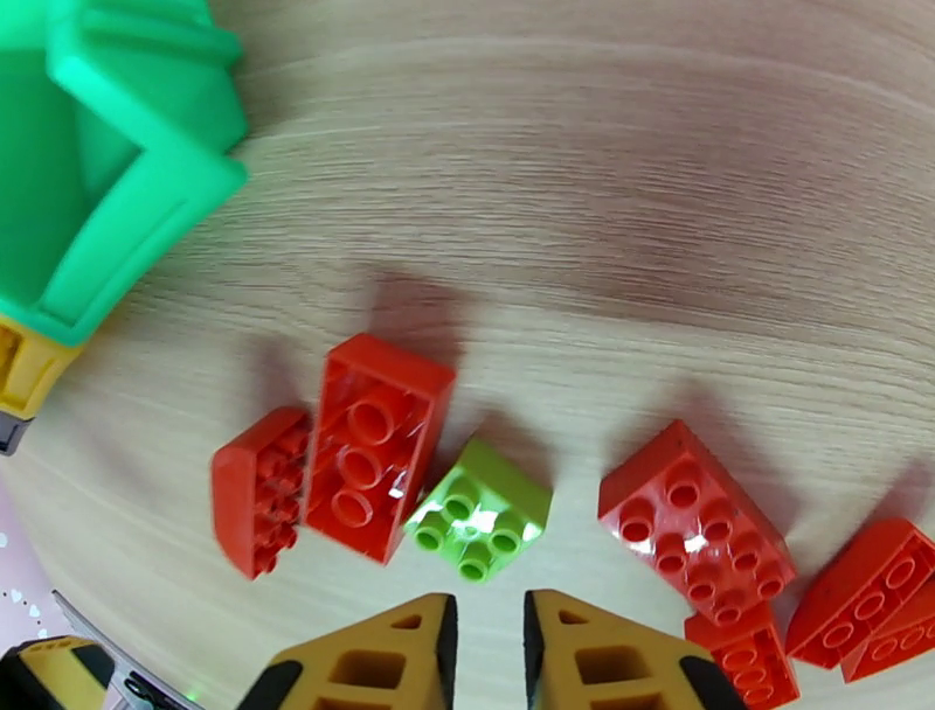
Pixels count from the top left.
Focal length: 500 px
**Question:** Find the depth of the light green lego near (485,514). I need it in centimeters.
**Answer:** Its depth is about 13.2cm.

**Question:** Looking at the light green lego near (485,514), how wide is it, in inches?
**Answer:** 1.2in, roughly.

